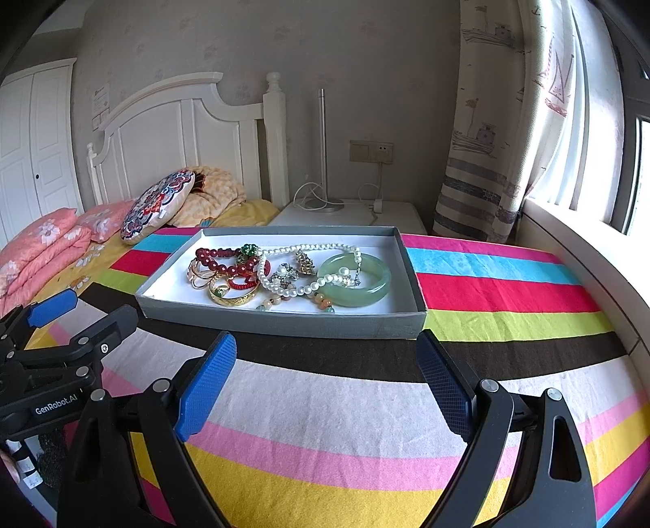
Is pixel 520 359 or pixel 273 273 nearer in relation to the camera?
pixel 520 359

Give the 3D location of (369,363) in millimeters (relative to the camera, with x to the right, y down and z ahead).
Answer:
(34, 76, 188)

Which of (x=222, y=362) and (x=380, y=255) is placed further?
(x=380, y=255)

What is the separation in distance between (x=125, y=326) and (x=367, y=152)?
99.6 centimetres

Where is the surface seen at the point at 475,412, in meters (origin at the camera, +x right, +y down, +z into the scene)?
(0.047, 0.045, 0.059)

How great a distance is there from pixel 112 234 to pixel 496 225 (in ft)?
4.992

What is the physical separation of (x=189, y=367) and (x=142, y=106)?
59.96 inches

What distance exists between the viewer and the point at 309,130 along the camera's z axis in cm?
91.3

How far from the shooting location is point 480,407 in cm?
6.0

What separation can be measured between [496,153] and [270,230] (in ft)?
2.095

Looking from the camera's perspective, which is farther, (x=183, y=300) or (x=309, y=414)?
(x=183, y=300)

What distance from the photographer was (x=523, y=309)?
224 millimetres

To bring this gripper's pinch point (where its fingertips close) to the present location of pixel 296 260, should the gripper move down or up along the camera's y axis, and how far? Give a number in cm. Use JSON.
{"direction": "up", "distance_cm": 4.7}

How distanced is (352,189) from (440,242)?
28.23 inches

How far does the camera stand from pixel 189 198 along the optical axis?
822 mm

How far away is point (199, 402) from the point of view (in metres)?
0.070

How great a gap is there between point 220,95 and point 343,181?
706 millimetres

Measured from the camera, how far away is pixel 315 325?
201 millimetres

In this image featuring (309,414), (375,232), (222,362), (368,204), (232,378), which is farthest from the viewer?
(368,204)

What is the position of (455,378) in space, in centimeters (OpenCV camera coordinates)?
(4.4, 3.7, 7.1)

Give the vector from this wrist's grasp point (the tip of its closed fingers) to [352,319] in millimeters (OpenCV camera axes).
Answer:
(19, 3, 65)

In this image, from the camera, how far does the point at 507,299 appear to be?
241mm

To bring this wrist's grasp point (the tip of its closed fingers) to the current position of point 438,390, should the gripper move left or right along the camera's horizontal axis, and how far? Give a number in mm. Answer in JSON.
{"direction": "right", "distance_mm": 42}

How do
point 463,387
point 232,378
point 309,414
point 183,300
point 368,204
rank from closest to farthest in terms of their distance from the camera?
point 463,387 < point 309,414 < point 232,378 < point 183,300 < point 368,204

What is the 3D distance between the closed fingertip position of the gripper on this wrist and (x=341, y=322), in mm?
69

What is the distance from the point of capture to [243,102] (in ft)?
2.852

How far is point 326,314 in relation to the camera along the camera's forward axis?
0.195 metres
